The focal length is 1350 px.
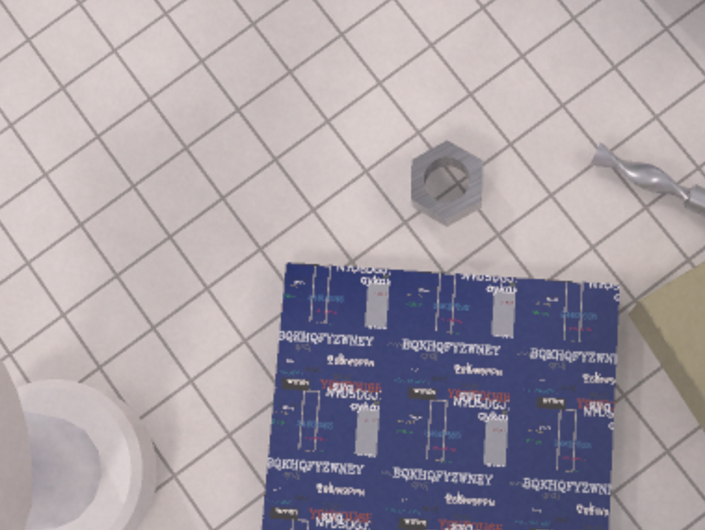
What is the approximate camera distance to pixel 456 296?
0.606 m

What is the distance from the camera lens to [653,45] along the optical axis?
630mm

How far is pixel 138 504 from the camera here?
58.8cm

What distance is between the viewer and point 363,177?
0.632 m

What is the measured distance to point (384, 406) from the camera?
600mm

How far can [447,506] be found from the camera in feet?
1.937

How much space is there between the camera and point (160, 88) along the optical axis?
2.125 feet

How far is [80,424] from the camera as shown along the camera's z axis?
58.8 cm
